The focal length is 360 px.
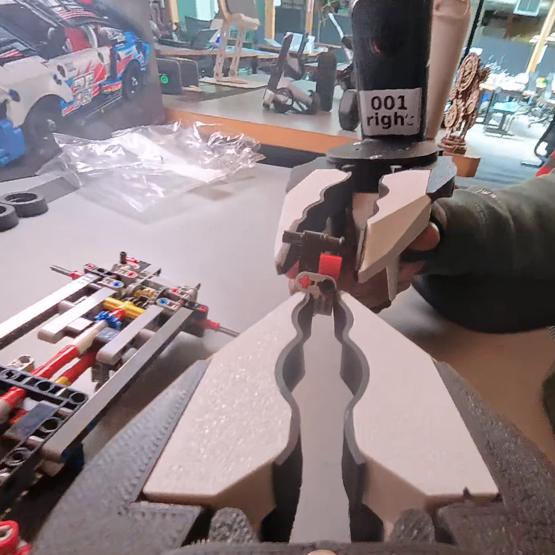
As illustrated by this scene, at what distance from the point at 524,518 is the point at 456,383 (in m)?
0.034

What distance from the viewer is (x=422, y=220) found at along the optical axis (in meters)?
0.174

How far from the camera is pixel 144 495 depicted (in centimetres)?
6.2

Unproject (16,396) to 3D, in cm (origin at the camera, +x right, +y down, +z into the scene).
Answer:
(-11.2, 5.5, 16.8)

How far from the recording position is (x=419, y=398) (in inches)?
3.04

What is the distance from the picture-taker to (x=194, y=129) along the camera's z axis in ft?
2.112

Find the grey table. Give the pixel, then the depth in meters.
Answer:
[193,239], 0.429 meters

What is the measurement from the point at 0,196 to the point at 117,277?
0.334 m

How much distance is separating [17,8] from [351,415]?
0.626 metres

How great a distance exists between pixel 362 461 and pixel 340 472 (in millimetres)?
142

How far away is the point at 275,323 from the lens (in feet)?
0.366

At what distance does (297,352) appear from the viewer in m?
0.103

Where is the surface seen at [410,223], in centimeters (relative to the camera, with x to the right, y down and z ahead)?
(6.3, -2.3, 16.4)

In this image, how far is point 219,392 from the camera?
0.085m

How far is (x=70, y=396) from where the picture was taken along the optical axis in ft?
0.564
